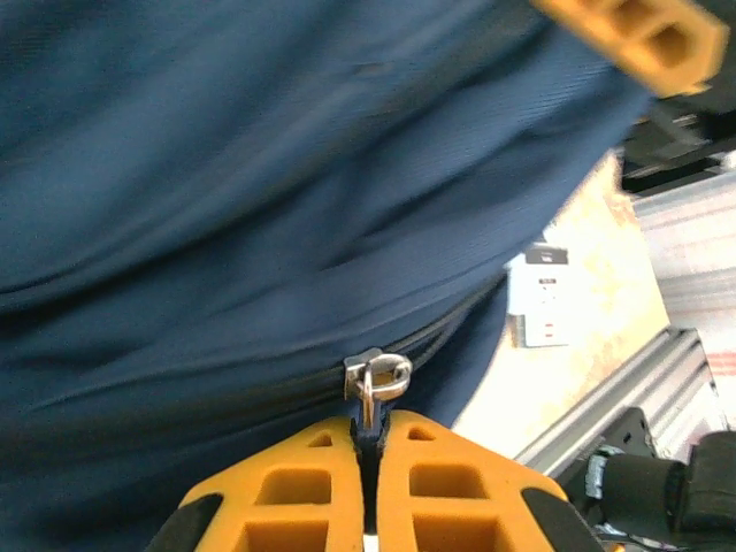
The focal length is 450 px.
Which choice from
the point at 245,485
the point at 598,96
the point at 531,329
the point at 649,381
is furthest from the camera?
the point at 649,381

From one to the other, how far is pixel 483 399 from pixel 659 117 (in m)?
0.257

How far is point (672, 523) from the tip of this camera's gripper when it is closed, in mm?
317

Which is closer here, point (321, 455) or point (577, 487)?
point (321, 455)

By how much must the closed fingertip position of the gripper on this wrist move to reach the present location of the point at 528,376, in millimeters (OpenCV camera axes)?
(134, 48, 278)

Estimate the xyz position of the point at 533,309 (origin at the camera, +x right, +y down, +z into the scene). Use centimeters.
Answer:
(13.5, 2.7, 36.0)

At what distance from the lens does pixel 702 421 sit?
1.773 ft

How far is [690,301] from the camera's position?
0.572 meters

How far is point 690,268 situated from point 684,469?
1.133ft

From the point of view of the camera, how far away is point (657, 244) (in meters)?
0.583

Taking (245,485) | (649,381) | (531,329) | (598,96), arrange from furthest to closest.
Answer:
(649,381)
(531,329)
(598,96)
(245,485)

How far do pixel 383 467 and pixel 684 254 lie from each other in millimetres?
639

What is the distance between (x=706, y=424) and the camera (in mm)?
547

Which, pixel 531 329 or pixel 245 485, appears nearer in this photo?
pixel 245 485

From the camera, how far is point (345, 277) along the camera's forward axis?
0.294 ft

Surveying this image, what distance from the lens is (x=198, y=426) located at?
0.298ft

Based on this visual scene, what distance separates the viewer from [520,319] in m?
0.360

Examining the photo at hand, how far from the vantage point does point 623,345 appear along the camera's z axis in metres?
0.470

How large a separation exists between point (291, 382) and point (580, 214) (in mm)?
455

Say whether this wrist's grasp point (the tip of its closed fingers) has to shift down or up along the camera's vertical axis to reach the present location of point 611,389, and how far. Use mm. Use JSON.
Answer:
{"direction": "down", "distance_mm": 77}

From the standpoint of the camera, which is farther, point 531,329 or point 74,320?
point 531,329

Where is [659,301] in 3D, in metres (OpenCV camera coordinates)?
(0.356, 0.031, 0.538)

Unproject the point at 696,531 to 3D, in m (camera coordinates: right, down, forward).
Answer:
(0.212, 0.163, 0.285)

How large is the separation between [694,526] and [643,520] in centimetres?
3.9

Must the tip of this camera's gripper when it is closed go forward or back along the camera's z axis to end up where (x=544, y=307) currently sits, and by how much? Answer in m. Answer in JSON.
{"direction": "forward", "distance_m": 0.275}

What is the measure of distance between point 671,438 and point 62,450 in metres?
0.583

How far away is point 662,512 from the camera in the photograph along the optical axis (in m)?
0.305
